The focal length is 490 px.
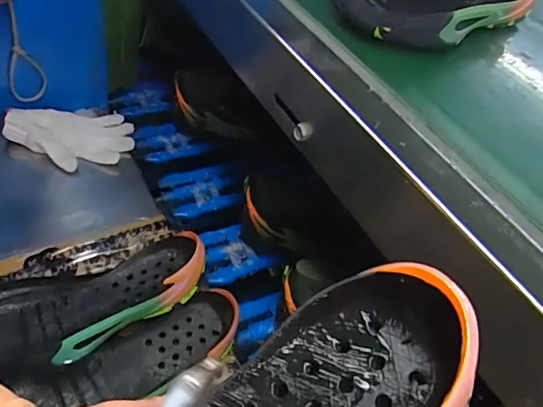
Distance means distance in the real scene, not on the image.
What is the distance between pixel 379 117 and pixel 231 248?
44.2 centimetres

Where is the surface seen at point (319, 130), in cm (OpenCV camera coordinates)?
(5.8, -8.9, 59.0)

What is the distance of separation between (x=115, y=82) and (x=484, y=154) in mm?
815

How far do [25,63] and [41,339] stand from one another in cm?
45.0

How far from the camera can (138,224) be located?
731 millimetres

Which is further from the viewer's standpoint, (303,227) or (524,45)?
(303,227)

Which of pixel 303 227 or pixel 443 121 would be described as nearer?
pixel 443 121

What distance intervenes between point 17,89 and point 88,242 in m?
0.309

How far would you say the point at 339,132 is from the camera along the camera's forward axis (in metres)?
0.584

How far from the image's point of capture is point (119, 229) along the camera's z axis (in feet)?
2.371

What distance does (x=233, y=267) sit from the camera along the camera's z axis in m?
0.759

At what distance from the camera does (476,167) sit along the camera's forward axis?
360mm

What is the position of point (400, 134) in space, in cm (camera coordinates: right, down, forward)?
(9.4, -5.1, 35.7)

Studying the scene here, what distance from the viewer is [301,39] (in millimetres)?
438

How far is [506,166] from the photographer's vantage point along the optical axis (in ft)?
1.199

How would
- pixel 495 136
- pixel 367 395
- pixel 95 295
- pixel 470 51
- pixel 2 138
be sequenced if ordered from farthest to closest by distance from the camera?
pixel 2 138
pixel 95 295
pixel 470 51
pixel 495 136
pixel 367 395

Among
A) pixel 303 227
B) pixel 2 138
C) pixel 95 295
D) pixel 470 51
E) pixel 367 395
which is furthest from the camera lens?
pixel 2 138

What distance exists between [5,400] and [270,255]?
0.514m

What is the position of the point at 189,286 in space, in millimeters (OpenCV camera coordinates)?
(-99, 100, 590)

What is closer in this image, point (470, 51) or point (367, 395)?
point (367, 395)

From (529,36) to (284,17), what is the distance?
0.916 ft

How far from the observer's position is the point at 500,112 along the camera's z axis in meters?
0.403

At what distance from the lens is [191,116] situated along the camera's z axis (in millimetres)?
860
